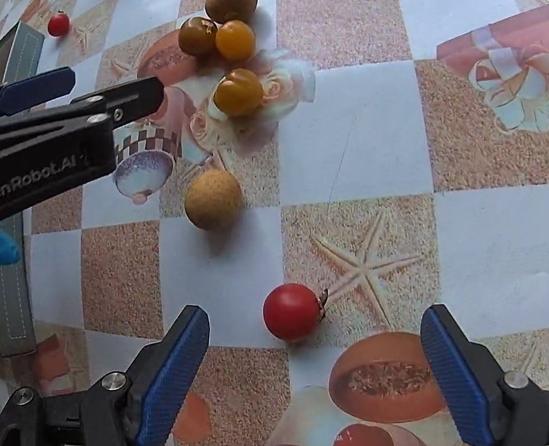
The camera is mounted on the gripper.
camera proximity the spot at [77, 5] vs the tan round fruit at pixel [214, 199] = tan round fruit at pixel [214, 199]
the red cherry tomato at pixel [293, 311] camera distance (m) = 0.126
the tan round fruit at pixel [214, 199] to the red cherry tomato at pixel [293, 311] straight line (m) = 0.054
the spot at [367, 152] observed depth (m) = 0.141
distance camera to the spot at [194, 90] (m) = 0.173
